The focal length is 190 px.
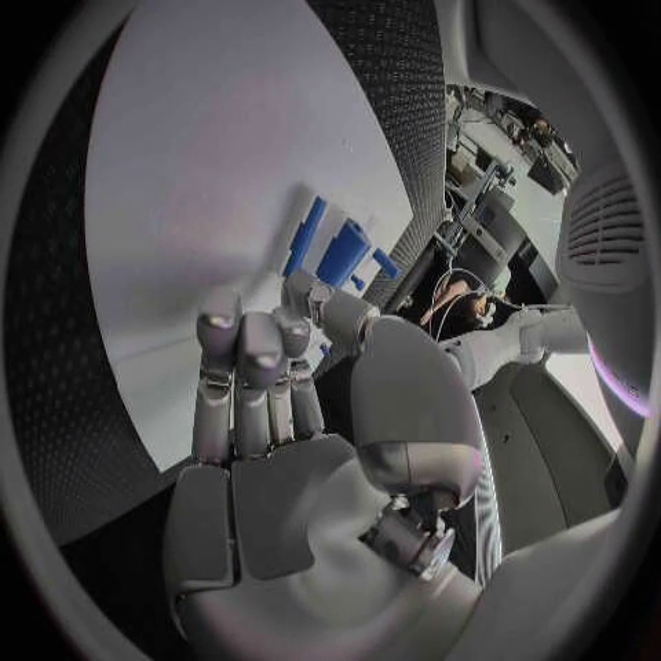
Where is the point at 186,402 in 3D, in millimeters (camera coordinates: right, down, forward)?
(-136, 58, 145)

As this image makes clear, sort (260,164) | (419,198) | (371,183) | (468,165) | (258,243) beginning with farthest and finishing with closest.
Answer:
(468,165)
(419,198)
(371,183)
(258,243)
(260,164)

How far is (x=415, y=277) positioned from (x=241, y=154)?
1594 millimetres

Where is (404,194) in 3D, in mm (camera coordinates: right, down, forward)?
(109, -150, 217)

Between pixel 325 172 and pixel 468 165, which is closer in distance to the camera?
pixel 325 172

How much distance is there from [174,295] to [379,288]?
0.45m

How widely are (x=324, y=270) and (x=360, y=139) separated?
0.296ft

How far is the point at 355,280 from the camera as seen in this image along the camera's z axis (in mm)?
240

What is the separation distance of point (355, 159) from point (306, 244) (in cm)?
7.0

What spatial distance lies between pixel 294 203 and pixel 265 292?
0.06 meters

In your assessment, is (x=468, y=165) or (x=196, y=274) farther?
(x=468, y=165)

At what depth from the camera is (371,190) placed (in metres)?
0.16

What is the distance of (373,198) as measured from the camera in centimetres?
17.4

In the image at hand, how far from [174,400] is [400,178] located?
0.30 m

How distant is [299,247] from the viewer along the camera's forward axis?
12.5 centimetres

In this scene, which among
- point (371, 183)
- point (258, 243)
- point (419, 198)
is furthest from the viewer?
point (419, 198)

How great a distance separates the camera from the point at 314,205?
11.2 cm

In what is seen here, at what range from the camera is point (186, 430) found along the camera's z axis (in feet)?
0.56

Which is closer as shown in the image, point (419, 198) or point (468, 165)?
point (419, 198)

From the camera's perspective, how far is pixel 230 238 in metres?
0.09

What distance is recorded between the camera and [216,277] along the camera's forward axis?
10.2cm

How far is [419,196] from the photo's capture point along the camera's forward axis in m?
0.27

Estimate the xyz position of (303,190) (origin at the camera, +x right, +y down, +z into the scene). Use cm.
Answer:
(-1.5, -7.4, 11.0)
